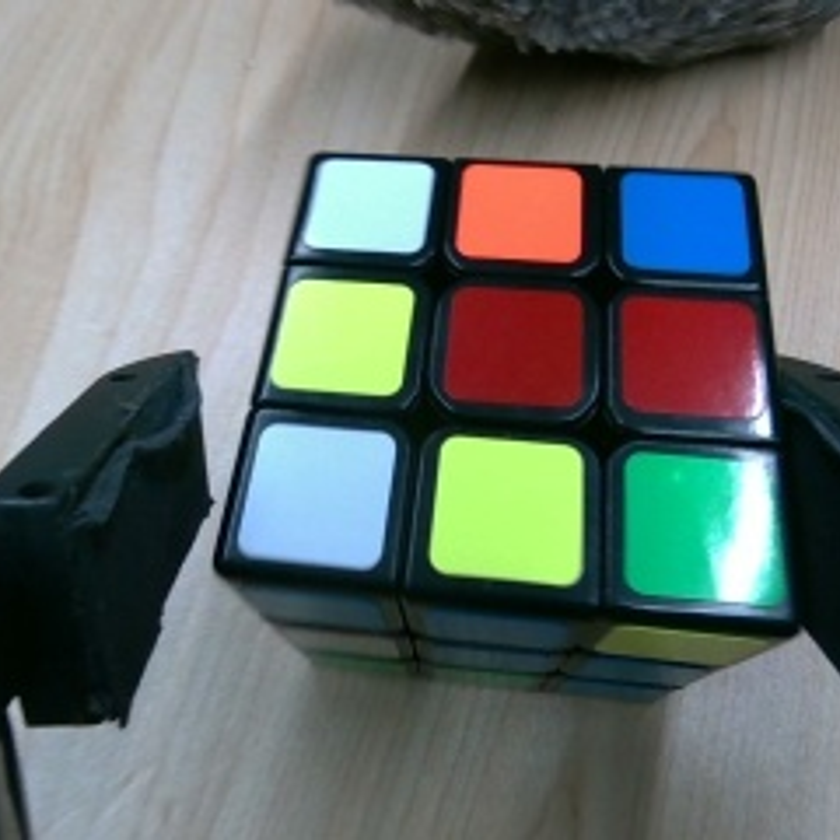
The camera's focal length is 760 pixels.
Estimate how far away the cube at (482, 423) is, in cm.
7.8
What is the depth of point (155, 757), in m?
0.12
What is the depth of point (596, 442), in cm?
7.7
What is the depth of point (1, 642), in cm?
7.1
